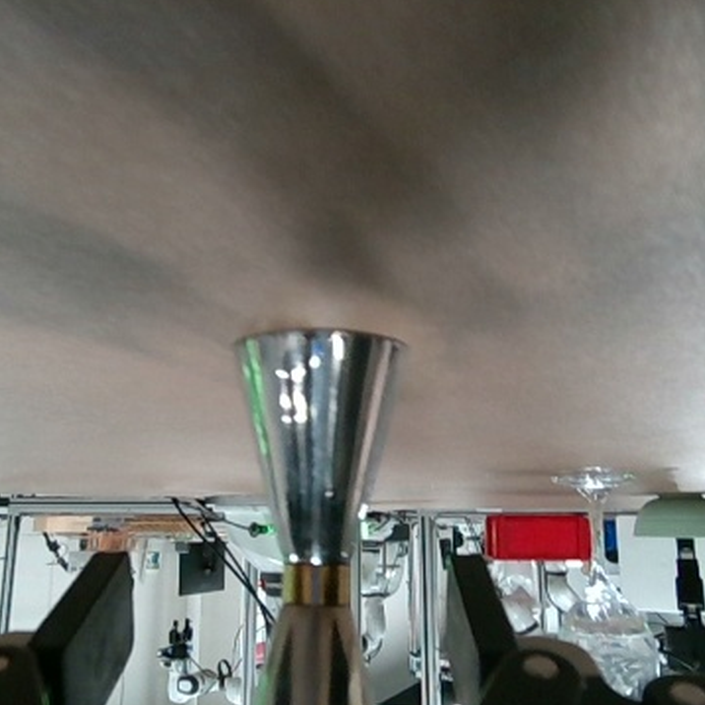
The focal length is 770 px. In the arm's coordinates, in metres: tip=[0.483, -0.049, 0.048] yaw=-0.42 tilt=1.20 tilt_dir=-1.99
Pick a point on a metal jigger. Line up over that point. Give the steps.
Metal jigger: pixel (318, 383)
Going straight down, the gripper lands at: (288, 354)
Error right in the image ~ 0.007 m
Error up in the image ~ 0.022 m (measured parallel to the ground, though from here the point appears below the landing spot)
Image right, in the arm's axes = (cos(yaw), sin(yaw)) = (cos(-0.42), sin(-0.42)) = (0.913, -0.408)
Image up, in the arm's axes = (-sin(yaw), cos(yaw)) = (0.408, 0.913)
Move = error right * image right + error up * image up = 0.007 * (0.913, -0.408) + 0.022 * (0.408, 0.913) = (0.015, 0.017) m
Target = tip + move = (0.483, -0.049) + (0.015, 0.017) = (0.498, -0.032) m
Length of the move = sqrt(0.015**2 + 0.017**2) = 0.023 m
Already lined up (within 0.02 m)? 0.023 >= 0.02, so no
